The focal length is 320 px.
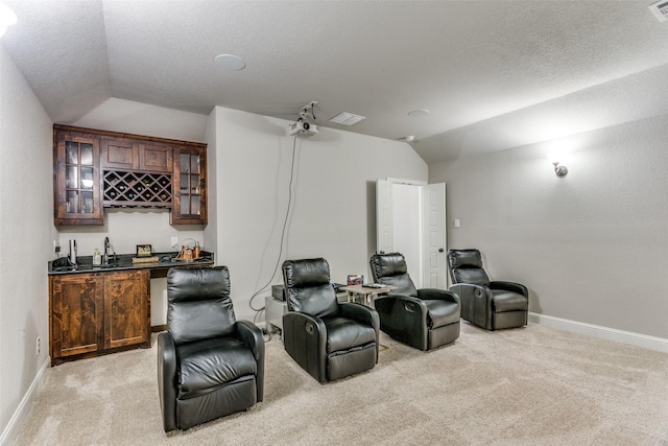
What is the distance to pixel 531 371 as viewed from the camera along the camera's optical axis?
3.02m

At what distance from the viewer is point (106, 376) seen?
2973 millimetres

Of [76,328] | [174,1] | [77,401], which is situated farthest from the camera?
[76,328]

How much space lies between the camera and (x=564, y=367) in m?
3.11

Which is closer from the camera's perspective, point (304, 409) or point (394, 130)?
point (304, 409)

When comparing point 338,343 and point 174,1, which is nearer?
point 174,1

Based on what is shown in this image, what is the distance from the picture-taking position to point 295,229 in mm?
4629

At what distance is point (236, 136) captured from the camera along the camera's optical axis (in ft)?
13.6

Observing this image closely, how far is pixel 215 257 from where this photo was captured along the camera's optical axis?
4012 mm

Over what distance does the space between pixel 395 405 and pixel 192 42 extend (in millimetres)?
3311

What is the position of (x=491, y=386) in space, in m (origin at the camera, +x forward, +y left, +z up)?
(2.74, -1.35, -1.41)

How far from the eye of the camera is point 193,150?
14.2 feet

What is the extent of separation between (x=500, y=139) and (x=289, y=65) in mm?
3415

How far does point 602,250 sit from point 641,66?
2.09 metres

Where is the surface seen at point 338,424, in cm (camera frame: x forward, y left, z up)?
(224, -3, -142)

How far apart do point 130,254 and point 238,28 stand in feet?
10.3

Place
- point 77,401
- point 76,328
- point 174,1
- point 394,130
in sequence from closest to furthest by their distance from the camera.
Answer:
point 174,1, point 77,401, point 76,328, point 394,130

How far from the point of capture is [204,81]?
10.9 ft

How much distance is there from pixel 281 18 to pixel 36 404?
353cm

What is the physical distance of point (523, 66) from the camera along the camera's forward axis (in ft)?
9.99

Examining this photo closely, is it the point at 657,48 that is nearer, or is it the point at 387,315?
the point at 657,48

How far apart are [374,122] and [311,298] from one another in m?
2.75

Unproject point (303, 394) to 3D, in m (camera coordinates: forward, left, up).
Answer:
(2.66, 0.26, -1.43)
